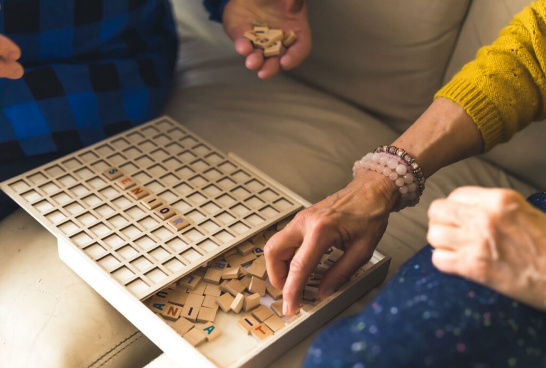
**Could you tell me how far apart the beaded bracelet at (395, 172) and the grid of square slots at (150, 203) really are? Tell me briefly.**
Estimated: 283 millimeters.

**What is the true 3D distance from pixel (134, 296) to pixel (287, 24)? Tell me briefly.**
Just about 453 millimeters.

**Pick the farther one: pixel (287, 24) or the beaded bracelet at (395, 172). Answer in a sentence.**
My answer is pixel (287, 24).

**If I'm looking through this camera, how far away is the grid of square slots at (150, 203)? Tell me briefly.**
About 1032 millimeters.

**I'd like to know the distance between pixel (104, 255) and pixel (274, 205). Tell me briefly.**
Roughly 206 millimeters in a straight line.

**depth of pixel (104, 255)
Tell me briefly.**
Estimated at 960 millimeters.

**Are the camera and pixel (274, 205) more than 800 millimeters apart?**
yes

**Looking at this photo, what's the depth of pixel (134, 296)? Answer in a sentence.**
I'd estimate 914 millimeters.

